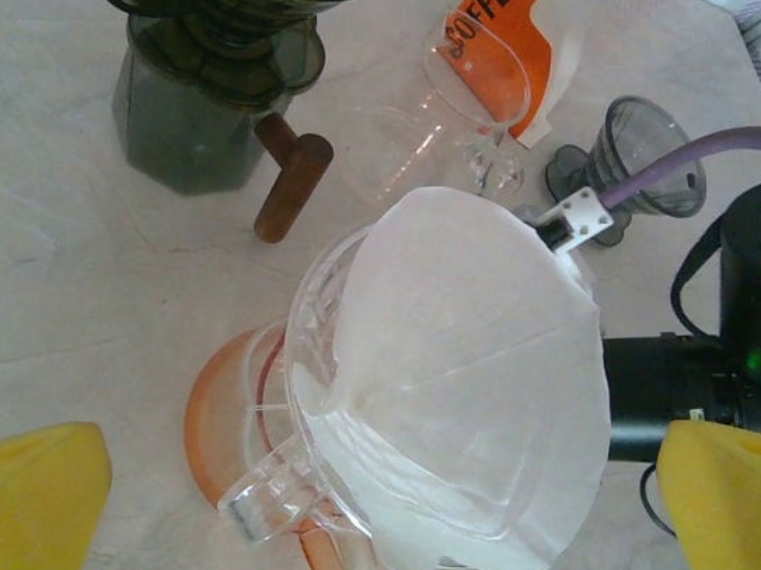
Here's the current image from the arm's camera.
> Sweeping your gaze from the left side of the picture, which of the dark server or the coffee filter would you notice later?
the coffee filter
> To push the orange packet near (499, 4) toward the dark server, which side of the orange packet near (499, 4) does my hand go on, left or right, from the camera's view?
right
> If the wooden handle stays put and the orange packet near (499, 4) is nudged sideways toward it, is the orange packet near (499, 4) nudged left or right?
left
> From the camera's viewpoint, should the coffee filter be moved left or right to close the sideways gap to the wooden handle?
left
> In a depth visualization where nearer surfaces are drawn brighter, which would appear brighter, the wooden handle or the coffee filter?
the coffee filter
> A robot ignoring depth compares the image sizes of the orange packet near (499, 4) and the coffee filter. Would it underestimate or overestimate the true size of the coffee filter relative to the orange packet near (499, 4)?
overestimate
